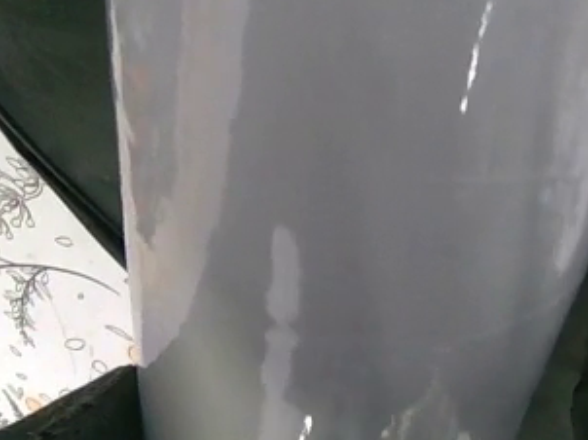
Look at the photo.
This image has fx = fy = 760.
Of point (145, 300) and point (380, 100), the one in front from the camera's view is point (380, 100).
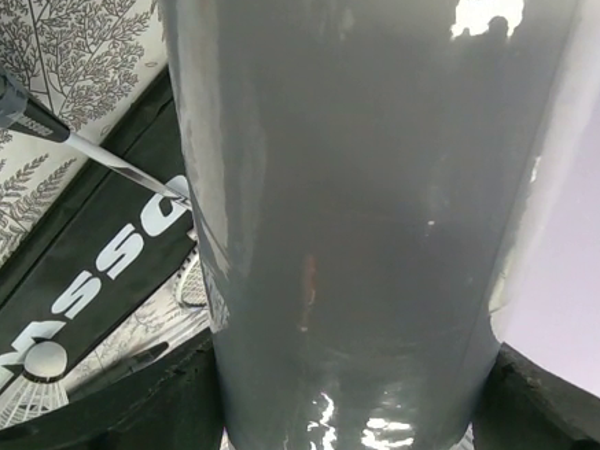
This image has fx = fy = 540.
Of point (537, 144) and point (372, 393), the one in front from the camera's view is point (537, 144).
